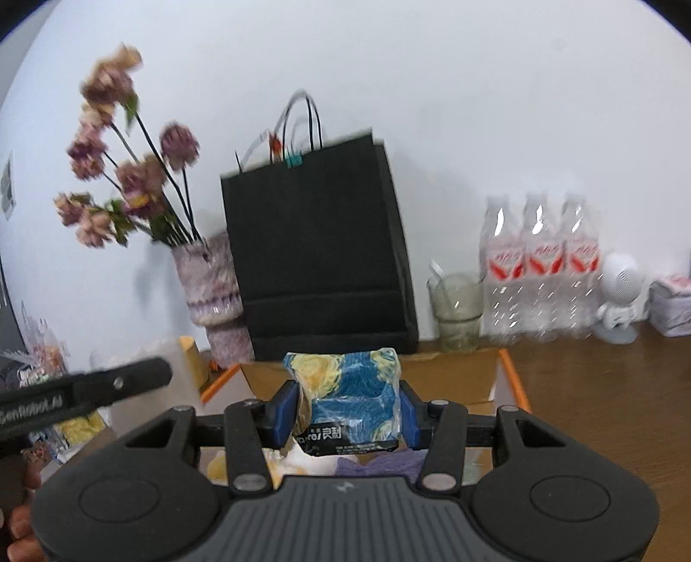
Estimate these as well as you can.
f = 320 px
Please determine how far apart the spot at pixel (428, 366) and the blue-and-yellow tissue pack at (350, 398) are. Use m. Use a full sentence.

The real-world distance between the spot at pixel (428, 366) and the blue-and-yellow tissue pack at (350, 398) is approximately 0.234m.

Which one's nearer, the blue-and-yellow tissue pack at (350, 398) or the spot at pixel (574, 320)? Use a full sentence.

In the depth comparison of the blue-and-yellow tissue pack at (350, 398) and the spot at pixel (574, 320), the closer one is the blue-and-yellow tissue pack at (350, 398).

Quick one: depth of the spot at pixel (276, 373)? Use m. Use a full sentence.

The spot at pixel (276, 373) lies at roughly 0.400m from the camera.

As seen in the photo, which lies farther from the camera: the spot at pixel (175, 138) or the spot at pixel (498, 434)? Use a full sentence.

Of the spot at pixel (175, 138) and the spot at pixel (498, 434), the more distant from the viewpoint is the spot at pixel (175, 138).

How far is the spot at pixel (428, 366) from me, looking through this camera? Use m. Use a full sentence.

From the viewpoint of this photo, the spot at pixel (428, 366) is 0.344m away.

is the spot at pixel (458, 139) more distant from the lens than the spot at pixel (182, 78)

nope

